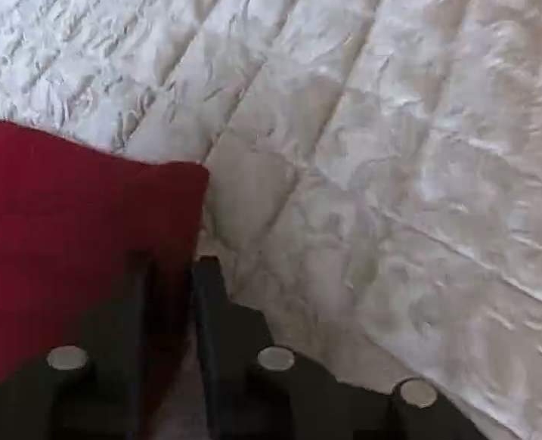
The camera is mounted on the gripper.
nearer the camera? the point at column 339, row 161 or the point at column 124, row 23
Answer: The point at column 339, row 161.
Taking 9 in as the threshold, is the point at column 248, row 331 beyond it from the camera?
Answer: No.
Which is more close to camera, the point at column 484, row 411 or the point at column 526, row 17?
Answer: The point at column 484, row 411.
